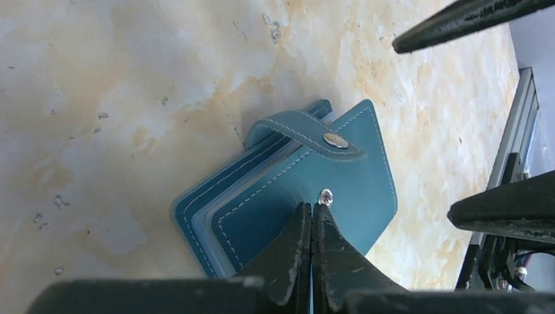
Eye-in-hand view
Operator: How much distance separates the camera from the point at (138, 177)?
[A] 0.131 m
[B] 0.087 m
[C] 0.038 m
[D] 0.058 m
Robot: A
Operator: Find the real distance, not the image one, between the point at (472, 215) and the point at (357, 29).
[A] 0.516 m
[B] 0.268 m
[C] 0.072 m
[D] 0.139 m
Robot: D
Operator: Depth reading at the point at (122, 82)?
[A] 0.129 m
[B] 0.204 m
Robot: A
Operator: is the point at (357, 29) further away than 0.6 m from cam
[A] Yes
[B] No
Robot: B
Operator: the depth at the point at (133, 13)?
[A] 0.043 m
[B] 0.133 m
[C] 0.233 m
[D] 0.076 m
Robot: B
